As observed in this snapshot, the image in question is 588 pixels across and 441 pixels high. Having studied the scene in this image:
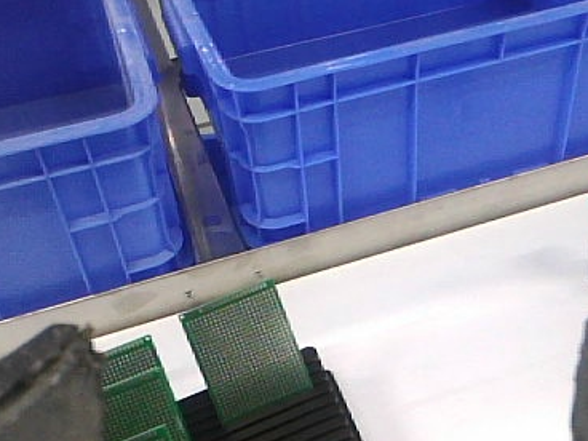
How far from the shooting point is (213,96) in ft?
1.948

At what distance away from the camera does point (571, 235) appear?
0.630 meters

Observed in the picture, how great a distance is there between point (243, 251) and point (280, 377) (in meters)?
0.151

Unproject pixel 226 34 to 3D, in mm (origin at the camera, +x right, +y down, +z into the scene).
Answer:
(-71, -196, 821)

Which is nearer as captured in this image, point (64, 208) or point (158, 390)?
point (158, 390)

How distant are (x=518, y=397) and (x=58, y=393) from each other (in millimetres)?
452

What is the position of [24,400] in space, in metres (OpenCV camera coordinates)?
(-0.030, 0.020, 0.090)

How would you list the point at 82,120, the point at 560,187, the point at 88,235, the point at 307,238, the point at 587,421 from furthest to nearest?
the point at 82,120 → the point at 560,187 → the point at 307,238 → the point at 88,235 → the point at 587,421

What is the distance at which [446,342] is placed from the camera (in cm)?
55.1

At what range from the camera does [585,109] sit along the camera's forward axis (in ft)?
2.094

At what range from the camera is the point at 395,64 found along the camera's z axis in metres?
0.547

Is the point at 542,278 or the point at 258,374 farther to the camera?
the point at 542,278

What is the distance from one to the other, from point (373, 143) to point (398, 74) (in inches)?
2.40

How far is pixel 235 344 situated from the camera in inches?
18.56

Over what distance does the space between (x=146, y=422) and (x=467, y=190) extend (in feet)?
1.097

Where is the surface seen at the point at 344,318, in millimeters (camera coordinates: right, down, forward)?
(38, 73, 585)

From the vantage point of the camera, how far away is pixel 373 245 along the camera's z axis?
64.3 cm

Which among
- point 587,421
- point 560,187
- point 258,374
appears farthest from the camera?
point 560,187

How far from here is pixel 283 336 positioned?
476mm

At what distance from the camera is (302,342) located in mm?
571

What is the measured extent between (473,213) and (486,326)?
12.9 centimetres

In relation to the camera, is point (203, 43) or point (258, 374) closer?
point (258, 374)

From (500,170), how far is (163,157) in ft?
0.937
